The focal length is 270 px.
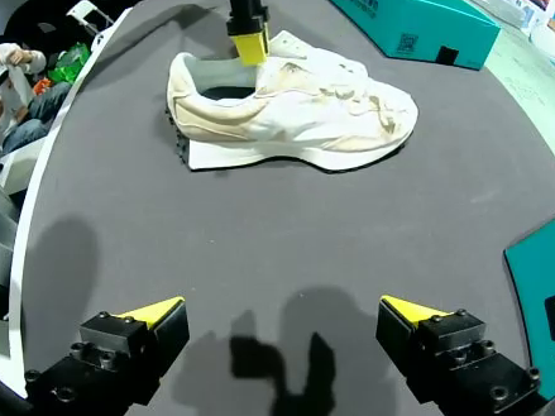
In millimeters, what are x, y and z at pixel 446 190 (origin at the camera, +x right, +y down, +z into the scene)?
(211, -22, 286)

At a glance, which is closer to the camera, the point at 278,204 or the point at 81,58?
the point at 278,204

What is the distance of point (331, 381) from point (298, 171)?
0.217 metres

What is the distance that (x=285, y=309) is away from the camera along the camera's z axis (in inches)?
8.86

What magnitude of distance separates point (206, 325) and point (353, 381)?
5.48 inches

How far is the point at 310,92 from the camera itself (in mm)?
230

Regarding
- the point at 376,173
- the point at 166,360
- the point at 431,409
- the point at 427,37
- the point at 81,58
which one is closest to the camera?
the point at 166,360

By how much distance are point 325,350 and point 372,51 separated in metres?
0.512

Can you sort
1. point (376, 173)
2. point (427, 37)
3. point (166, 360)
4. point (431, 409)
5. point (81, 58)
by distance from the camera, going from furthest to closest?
1. point (81, 58)
2. point (427, 37)
3. point (376, 173)
4. point (431, 409)
5. point (166, 360)

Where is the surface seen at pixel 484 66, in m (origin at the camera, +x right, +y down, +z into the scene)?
(0.554, -0.379, 0.480)

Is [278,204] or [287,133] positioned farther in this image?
[278,204]

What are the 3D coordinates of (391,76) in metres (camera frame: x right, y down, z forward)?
(0.198, -0.229, 0.398)

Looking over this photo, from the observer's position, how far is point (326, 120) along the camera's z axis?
0.253 m

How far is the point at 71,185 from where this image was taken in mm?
286

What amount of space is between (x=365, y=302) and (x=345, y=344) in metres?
0.043

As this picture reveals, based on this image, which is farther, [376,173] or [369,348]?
[376,173]

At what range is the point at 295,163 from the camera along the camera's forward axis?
0.984 feet

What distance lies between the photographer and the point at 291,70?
22.2cm

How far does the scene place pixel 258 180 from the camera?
0.289 m

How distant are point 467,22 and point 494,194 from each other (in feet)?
1.208

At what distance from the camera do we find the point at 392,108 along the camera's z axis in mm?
266

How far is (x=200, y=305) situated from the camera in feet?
0.738

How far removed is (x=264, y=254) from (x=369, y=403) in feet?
0.571
